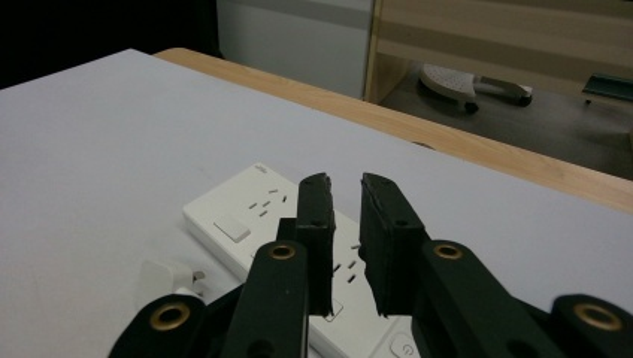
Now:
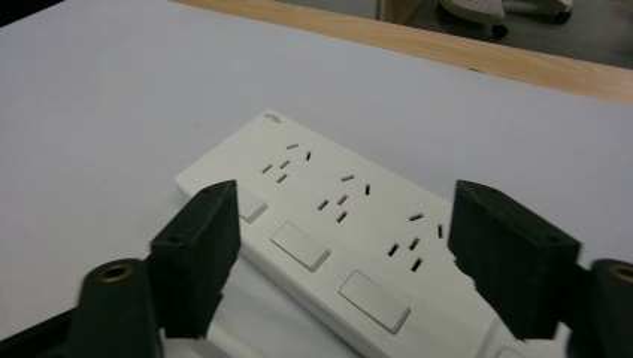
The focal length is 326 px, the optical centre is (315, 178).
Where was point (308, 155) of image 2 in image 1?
[284, 199]
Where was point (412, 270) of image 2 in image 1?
[348, 282]
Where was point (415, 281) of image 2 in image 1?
[349, 289]
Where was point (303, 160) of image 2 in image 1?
[280, 202]
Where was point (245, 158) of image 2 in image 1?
[237, 197]
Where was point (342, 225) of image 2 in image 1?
hidden
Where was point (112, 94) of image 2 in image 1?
[133, 140]
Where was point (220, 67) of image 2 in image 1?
[223, 126]
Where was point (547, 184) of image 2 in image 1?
[460, 232]
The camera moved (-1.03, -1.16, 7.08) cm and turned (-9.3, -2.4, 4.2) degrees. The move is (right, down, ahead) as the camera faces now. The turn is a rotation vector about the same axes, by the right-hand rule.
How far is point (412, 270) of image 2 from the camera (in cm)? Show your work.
In image 1: (348, 282)
Lens distortion: small
Corrected for the turn = (348, 282) rotated by (9.3, 2.4, -4.2) degrees = (366, 223)
Disparity in y = 223 − 270 = -47 px
Pixels from centre = 223 − 178 = 45 px
Depth = (focal length × move down − pixels from centre × move ahead) / disparity = (326 × (-1.16) − 45 × 7.08) / (-47) = (-378.16 − 318.6) / (-47) = -696.76 / (-47) = 14.8 cm
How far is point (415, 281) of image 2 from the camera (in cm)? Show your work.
In image 1: (349, 289)
Lens distortion: small
Corrected for the turn = (349, 289) rotated by (9.3, 2.4, -4.2) degrees = (367, 230)
Disparity in y = 230 − 281 = -51 px
Pixels from centre = 230 − 178 = 52 px
Depth = (focal length × move down − pixels from centre × move ahead) / disparity = (326 × (-1.16) − 52 × 7.08) / (-51) = (-378.16 − 368.16) / (-51) = -746.32 / (-51) = 14.6 cm
